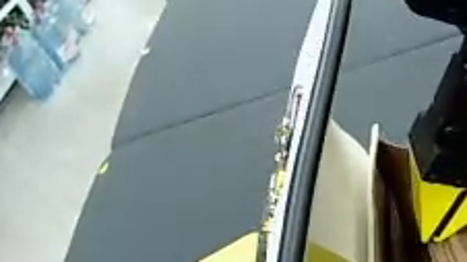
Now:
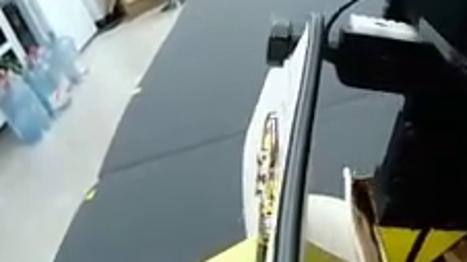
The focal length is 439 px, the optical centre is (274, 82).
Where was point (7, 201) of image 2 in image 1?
[23, 158]
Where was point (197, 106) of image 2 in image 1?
[208, 66]
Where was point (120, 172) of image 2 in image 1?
[133, 142]
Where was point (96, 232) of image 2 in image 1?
[112, 207]
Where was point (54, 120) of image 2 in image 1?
[65, 73]
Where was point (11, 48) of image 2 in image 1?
[17, 4]
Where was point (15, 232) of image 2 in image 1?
[32, 190]
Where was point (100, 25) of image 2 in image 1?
out of view
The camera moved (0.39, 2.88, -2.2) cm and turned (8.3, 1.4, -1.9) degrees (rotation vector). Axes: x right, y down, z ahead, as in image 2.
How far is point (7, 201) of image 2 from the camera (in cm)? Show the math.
Same point in image 1: (23, 158)
Lens distortion: too large to triangulate
Depth ≈ 231.9 cm
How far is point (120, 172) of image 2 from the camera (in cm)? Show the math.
Same point in image 1: (133, 142)
Lens distortion: too large to triangulate
Depth ≈ 54.1 cm
